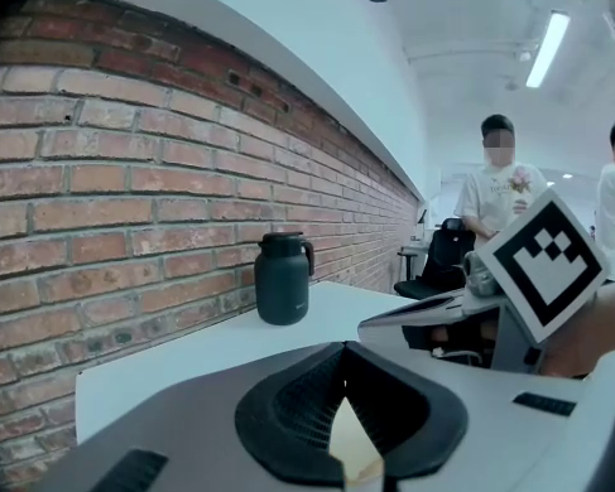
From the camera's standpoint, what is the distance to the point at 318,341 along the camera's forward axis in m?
0.377

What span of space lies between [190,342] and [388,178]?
1.518 meters

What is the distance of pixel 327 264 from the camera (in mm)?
813

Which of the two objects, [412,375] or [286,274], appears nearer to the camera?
[412,375]

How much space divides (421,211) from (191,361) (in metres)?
3.189

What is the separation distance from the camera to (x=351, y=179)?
91.1 centimetres

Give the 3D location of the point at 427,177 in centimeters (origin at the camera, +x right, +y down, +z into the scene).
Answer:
(164.8, -100.9, 226.9)

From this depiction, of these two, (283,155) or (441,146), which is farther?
(441,146)

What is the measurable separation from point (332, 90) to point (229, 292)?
0.653 meters

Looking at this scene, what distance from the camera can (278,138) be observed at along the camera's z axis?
543 millimetres

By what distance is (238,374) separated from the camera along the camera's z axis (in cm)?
7.5

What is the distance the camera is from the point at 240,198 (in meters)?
0.481

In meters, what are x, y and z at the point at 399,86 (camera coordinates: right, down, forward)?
(0.609, -1.189, 1.057)

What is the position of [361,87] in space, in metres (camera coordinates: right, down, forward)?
(0.190, -0.651, 0.631)

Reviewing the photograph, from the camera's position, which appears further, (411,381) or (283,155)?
(283,155)

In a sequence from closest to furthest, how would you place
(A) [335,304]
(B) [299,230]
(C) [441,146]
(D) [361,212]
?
(A) [335,304] < (B) [299,230] < (D) [361,212] < (C) [441,146]

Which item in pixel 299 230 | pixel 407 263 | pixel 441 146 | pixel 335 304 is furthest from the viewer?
pixel 441 146

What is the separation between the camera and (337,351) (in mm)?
93

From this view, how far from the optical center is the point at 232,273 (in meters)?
0.481

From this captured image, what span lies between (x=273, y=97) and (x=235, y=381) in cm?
66.0

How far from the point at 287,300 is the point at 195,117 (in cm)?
45.7

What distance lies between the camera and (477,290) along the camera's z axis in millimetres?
96

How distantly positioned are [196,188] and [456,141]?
3.528 meters
